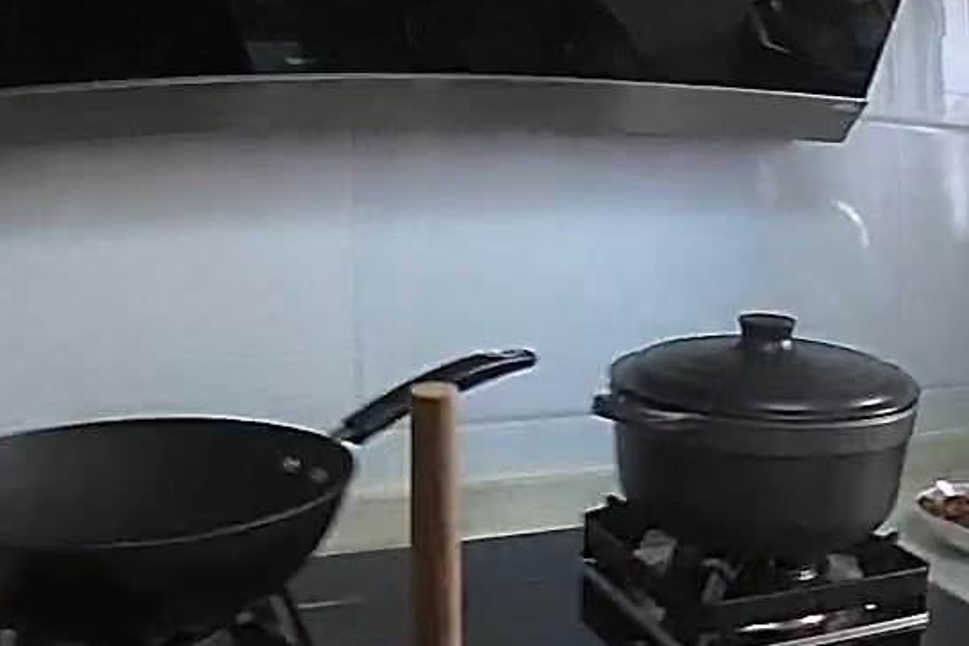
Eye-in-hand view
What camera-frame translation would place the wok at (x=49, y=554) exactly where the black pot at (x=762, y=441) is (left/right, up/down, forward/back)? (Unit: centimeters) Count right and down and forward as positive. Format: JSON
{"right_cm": 42.5, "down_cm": -6.4, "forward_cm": 13.9}
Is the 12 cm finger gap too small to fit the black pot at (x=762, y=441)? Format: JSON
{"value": true}
